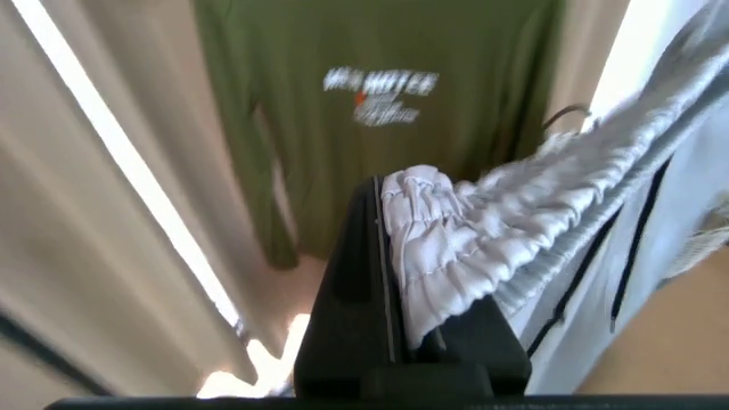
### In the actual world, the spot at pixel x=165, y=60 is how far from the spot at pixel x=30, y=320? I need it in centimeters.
46.6 centimeters

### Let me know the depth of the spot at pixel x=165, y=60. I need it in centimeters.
55.1 centimeters

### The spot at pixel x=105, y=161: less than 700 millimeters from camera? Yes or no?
yes

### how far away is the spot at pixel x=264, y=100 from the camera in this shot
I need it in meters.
0.564 meters

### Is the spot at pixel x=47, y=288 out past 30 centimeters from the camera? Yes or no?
yes

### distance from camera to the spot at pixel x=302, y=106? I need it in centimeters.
55.4 centimeters

